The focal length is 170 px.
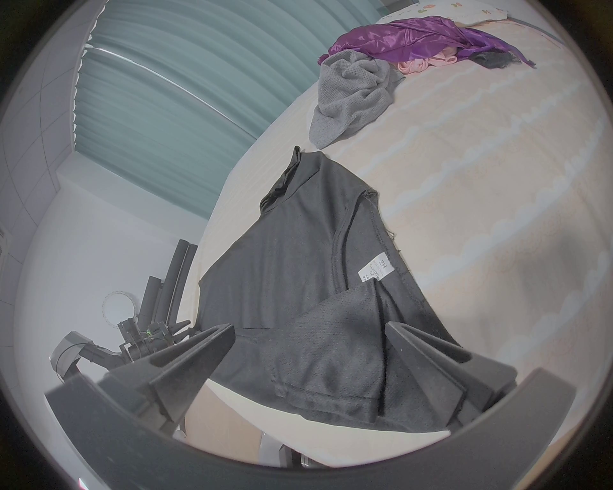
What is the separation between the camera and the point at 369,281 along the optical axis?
0.138m

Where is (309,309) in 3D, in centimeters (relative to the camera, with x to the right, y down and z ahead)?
(0.4, 7.0, 17.1)

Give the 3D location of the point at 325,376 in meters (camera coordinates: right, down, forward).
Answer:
(0.018, 0.119, 0.125)

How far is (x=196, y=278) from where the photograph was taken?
0.629 m

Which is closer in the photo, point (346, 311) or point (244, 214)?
point (346, 311)

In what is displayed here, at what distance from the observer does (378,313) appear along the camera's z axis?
122mm

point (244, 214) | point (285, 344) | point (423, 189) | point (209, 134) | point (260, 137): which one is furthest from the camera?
point (209, 134)

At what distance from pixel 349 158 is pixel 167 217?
2.683 metres

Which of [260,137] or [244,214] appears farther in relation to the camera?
[260,137]

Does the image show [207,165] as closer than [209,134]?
No

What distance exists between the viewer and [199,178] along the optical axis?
174.1cm

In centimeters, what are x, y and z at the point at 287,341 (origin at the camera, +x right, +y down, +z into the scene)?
(-2.2, 11.0, 17.1)

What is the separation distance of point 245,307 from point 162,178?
2.453m

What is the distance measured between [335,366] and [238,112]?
174.3 cm

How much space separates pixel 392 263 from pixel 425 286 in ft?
0.111

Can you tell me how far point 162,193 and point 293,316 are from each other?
9.065ft

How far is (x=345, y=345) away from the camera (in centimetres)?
12.7

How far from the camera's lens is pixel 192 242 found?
2.115 metres

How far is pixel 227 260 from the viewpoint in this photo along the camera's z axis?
40.9cm

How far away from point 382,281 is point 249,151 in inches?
50.47

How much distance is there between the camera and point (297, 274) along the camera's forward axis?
0.208 m

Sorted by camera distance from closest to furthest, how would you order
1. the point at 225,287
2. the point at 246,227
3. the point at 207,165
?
the point at 225,287
the point at 246,227
the point at 207,165

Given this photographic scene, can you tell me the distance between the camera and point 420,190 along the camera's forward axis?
138 mm
